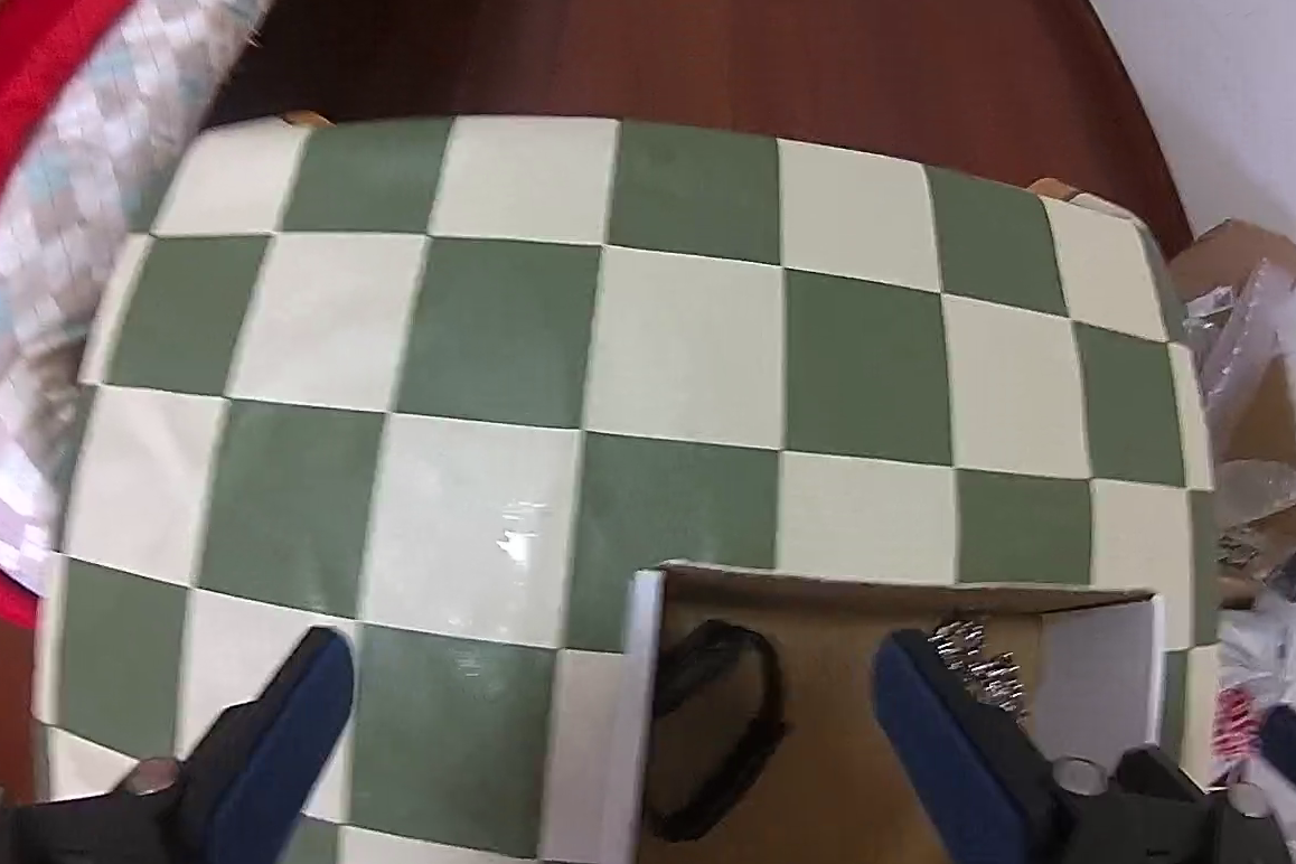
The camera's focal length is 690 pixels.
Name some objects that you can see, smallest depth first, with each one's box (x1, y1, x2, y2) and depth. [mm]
- black wristband: [645, 619, 789, 842], 209 mm
- silver metal chain: [930, 619, 1027, 720], 227 mm

